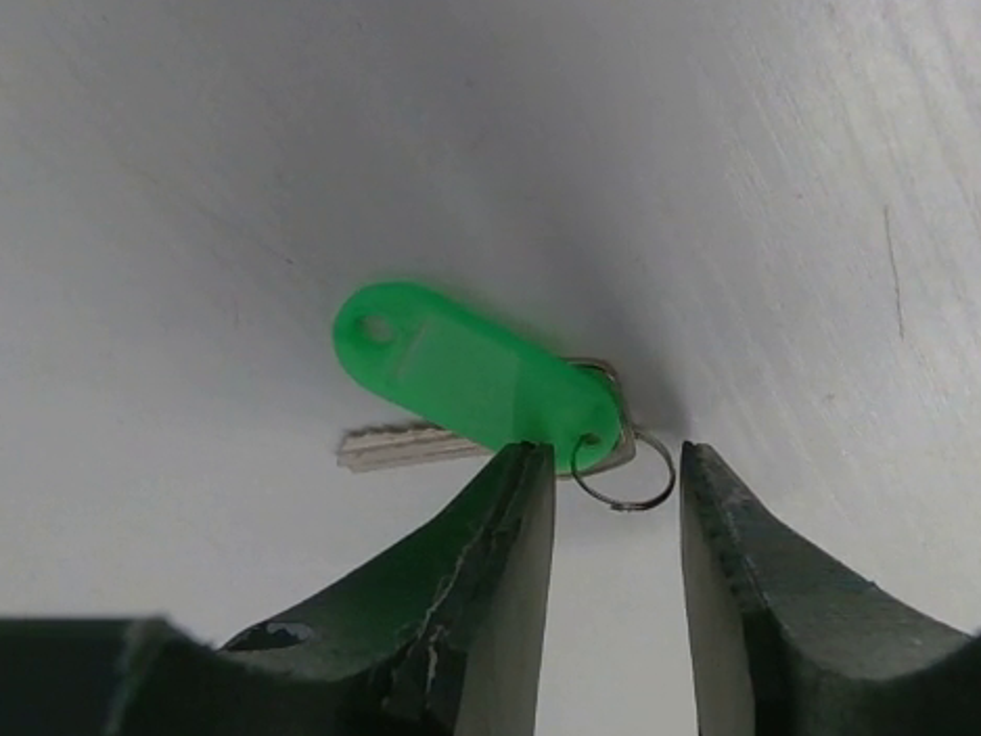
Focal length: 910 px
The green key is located 36 millimeters from the end effector's fingertips.
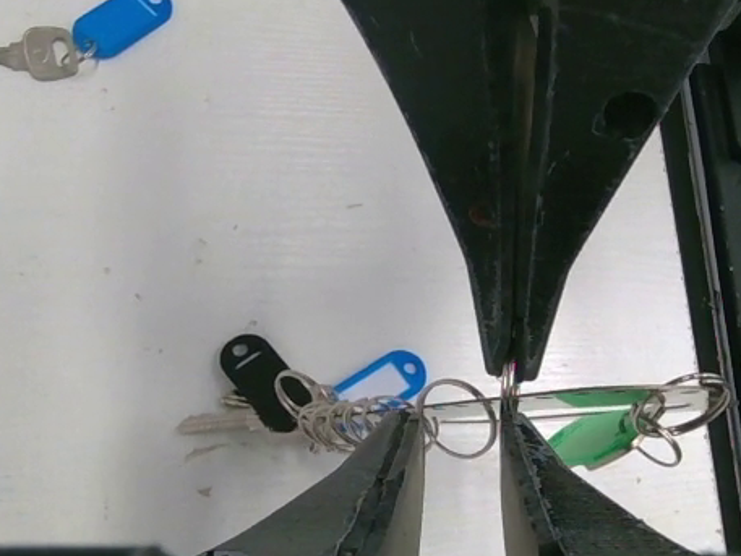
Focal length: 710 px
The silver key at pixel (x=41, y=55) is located 284 millimeters from the end effector's fingertips.
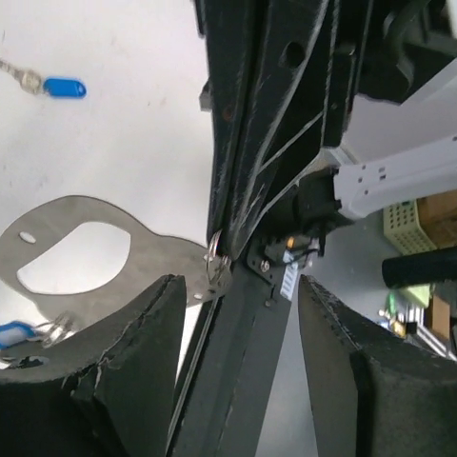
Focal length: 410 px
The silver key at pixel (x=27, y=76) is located 409 millimeters from the end effector's fingertips.
